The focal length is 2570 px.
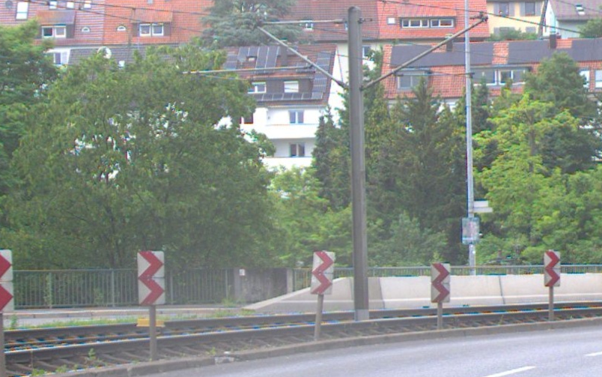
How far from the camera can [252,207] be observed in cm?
6924

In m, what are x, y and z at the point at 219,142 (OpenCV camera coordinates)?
(-2.23, -1.24, 70.84)

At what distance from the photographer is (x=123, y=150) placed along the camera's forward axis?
6739 cm

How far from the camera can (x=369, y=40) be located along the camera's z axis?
152 ft

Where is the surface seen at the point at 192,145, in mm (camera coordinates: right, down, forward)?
(-2871, -1113, 67723)

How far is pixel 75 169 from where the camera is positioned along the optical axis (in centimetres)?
6698

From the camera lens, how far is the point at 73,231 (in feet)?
222

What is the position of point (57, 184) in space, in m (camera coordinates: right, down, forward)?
(-6.81, -0.12, 72.04)

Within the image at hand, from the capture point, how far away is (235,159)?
7082 centimetres

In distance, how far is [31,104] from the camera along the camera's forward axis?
7661 centimetres

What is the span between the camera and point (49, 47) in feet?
252

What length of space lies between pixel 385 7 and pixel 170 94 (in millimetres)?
22285

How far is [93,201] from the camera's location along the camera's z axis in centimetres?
6878
